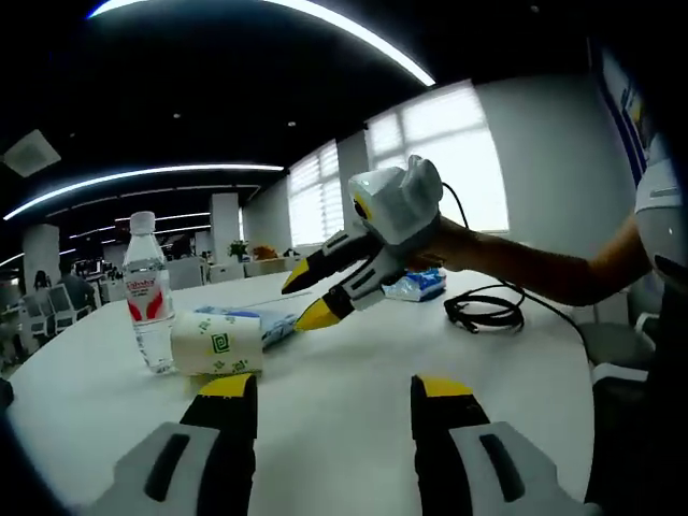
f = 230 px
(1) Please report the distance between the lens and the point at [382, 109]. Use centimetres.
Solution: About 273.9 cm.
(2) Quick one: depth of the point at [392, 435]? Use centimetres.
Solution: About 11.6 cm.
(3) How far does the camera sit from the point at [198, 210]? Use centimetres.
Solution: About 498.1 cm.
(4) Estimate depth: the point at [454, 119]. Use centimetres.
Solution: About 198.3 cm.
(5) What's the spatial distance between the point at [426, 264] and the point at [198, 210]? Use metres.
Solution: About 6.286 m.
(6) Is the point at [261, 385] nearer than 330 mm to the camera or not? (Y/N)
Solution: Y.
